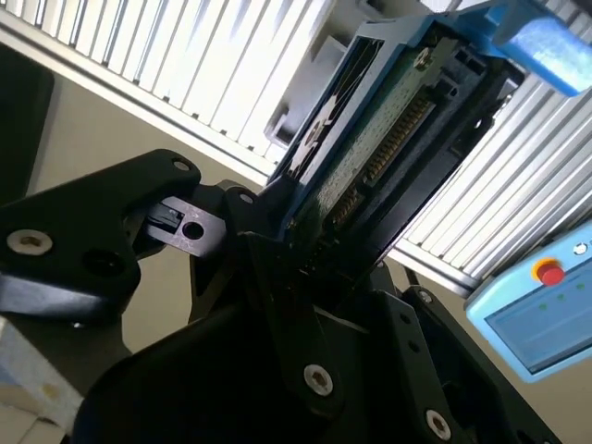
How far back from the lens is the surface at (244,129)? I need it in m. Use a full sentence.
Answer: The estimated depth of the surface at (244,129) from the camera is 0.468 m.
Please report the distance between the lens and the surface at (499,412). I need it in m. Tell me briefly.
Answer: The depth of the surface at (499,412) is 0.086 m.
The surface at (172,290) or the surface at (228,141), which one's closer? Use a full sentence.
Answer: In this photo, of the surface at (228,141) and the surface at (172,290), the one closer to the camera is the surface at (228,141).
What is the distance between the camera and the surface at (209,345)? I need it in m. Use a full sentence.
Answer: The distance from the camera to the surface at (209,345) is 0.072 m.
